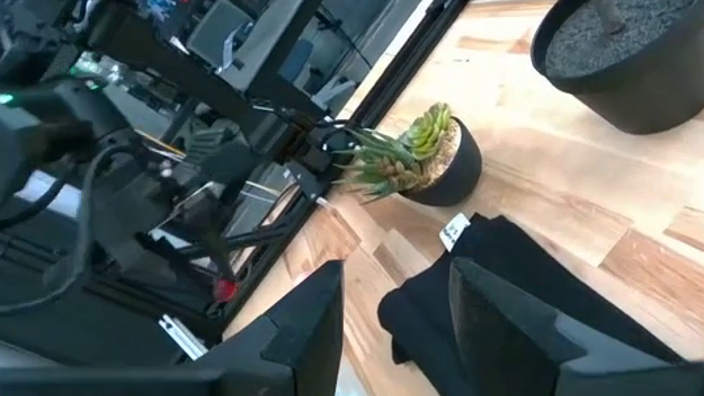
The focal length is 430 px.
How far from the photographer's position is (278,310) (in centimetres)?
7.6

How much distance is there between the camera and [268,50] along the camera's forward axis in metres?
1.177

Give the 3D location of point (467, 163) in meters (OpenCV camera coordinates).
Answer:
(0.120, -0.036, 0.439)

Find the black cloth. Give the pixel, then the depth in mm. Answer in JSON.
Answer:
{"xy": [540, 274], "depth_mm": 340}

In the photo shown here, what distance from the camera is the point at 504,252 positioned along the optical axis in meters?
0.378

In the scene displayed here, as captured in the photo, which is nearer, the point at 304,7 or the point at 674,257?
the point at 674,257

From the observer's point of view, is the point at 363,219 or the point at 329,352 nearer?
the point at 329,352

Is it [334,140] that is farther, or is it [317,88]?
[317,88]

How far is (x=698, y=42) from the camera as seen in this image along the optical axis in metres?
0.271

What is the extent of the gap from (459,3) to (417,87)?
167 millimetres

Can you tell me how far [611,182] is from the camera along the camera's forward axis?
341 mm

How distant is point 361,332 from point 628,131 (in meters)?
0.331

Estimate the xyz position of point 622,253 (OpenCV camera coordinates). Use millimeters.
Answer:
(199, 41, 306)

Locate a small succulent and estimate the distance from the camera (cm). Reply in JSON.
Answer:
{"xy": [417, 150], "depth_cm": 45.1}

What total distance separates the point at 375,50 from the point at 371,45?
12.1 cm

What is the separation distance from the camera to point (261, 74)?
1.142 meters

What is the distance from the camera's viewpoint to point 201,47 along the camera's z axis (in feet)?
9.510

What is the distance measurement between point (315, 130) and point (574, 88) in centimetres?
50.8

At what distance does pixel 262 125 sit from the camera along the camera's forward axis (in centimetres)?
66.2
